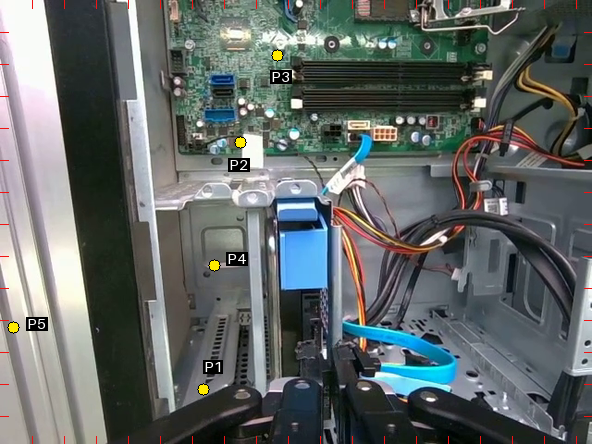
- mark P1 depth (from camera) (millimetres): 213
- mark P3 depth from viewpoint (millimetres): 279
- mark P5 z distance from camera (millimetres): 317
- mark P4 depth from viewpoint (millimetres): 320
